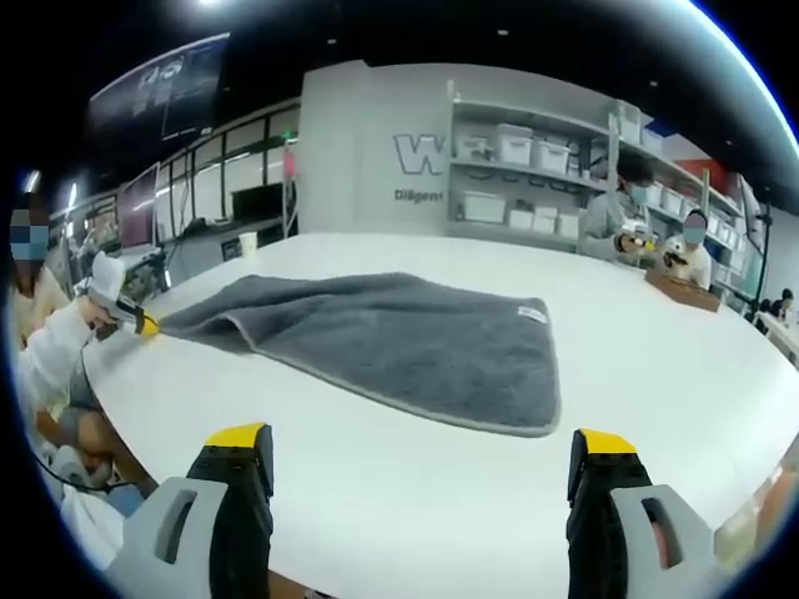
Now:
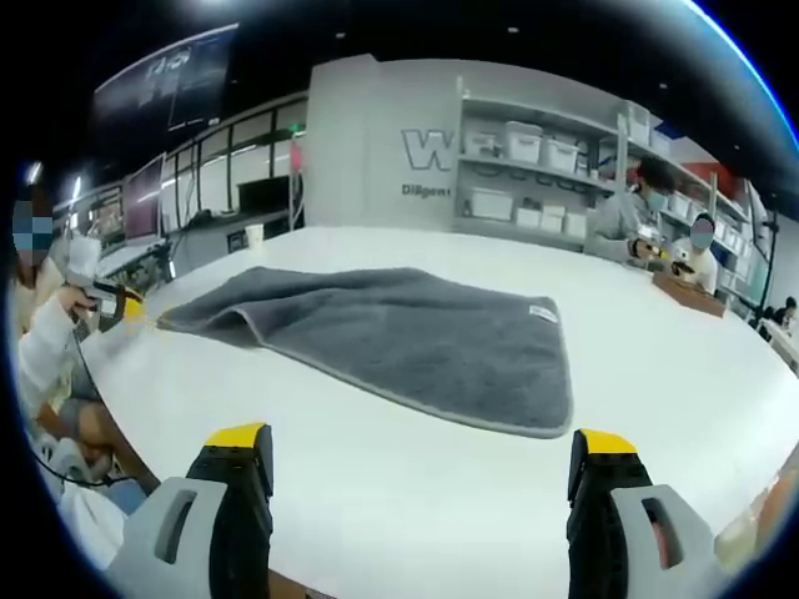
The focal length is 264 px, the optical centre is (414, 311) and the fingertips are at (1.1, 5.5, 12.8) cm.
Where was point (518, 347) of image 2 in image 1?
[506, 348]
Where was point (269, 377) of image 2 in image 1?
[261, 382]
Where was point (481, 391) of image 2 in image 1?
[468, 392]
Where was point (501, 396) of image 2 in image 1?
[488, 396]
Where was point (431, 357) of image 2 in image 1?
[420, 360]
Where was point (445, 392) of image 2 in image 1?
[430, 394]
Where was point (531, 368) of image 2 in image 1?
[518, 369]
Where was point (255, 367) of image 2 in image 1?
[247, 372]
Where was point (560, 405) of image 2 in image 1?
[546, 404]
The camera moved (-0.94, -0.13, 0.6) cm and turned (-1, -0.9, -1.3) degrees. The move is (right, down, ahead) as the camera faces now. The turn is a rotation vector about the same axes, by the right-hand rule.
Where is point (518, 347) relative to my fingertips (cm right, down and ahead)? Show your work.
Match in image 1: (506, 348)
Lens distortion: small
With the camera's turn undone = (506, 348) rotated by (1, 0.9, 1.3) degrees = (510, 346)
Disparity in x = 510 − 518 = -8 px, too small to triangulate
Estimated depth ≈ 32.6 cm
Right of the camera ≈ 13.7 cm
Down from the camera ≈ 4.8 cm
From the fingertips = (right, down, depth) − fingertips = (13.7, 4.8, 32.6) − (1.1, 5.5, 12.8) = (12.6, -0.7, 19.8) cm
Between the fingers? no
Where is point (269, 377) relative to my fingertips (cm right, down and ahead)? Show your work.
Match in image 1: (261, 382)
Lens distortion: too large to triangulate
Estimated depth ≈ 26.0 cm
Right of the camera ≈ -16.5 cm
Down from the camera ≈ 7.5 cm
From the fingertips = (right, down, depth) − fingertips = (-16.5, 7.5, 26.0) − (1.1, 5.5, 12.8) = (-17.6, 2.0, 13.2) cm
Between the fingers? no
